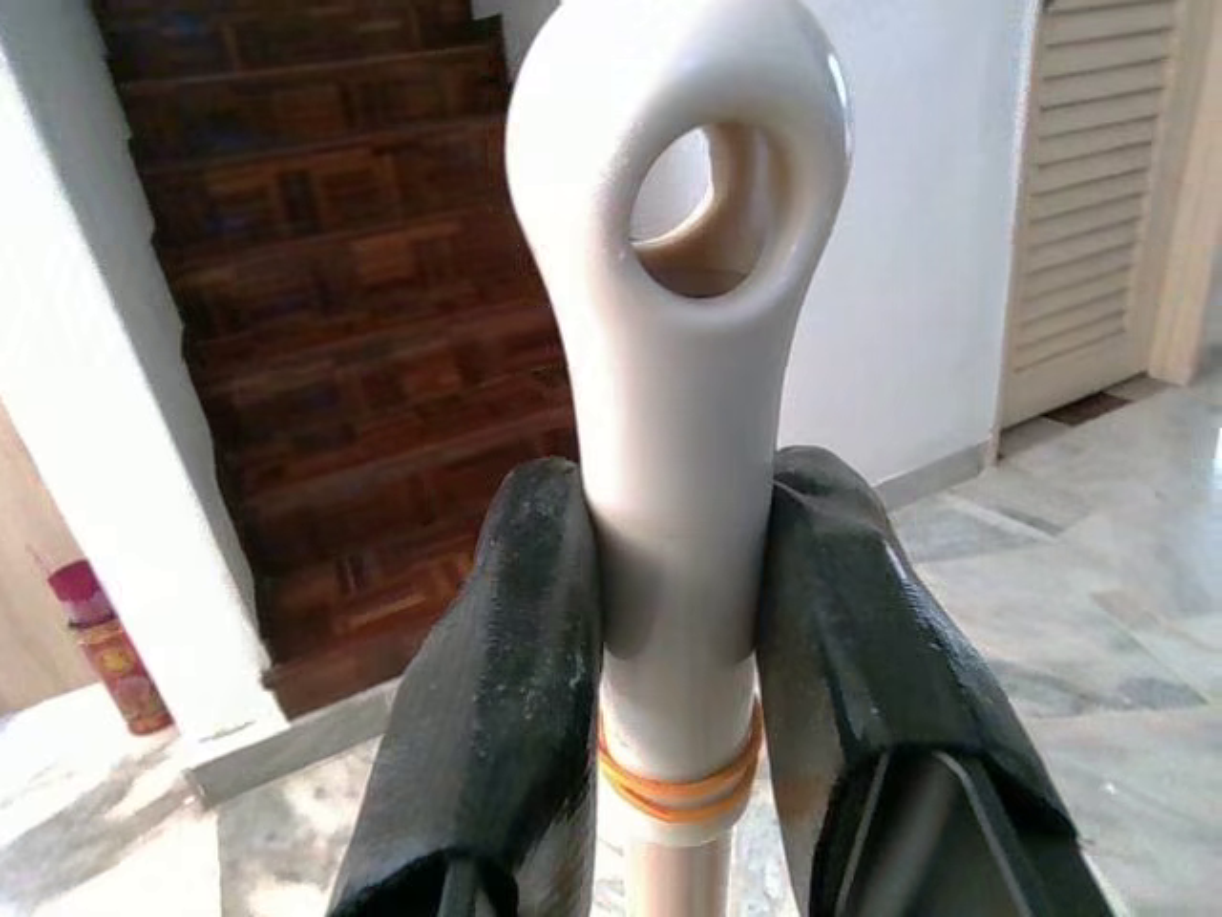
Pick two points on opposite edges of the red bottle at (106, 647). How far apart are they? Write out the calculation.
True size ≈ 27.6 cm
Edges: (64, 567), (151, 732)
Size in pixels = √((151 − 64)² + (732 − 567)²) = 187 px
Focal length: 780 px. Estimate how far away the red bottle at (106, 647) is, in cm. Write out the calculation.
Depth = focal length × true size ÷ size in pixels = 780 × 27.6 ÷ 187 = 115.1 cm
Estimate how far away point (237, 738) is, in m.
0.985
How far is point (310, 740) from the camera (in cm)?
102.4
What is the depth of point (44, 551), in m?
1.176
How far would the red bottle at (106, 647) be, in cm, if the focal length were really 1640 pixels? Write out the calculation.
Depth = focal length × true size ÷ size in pixels = 1640 × 27.6 ÷ 187 = 242.1 cm
